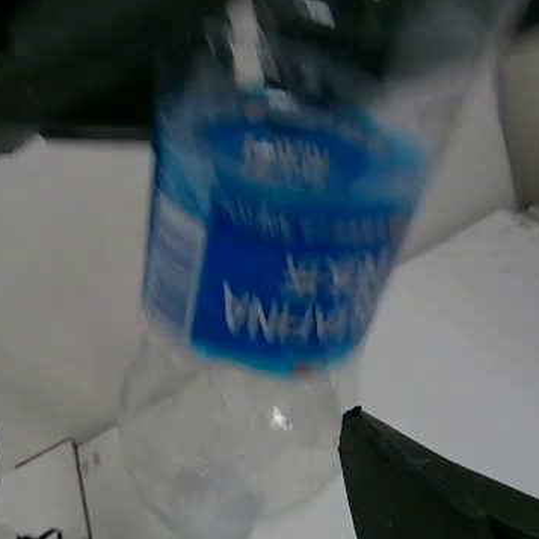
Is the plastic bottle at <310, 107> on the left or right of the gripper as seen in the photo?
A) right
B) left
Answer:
A
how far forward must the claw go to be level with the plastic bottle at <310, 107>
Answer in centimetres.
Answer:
1.7 centimetres
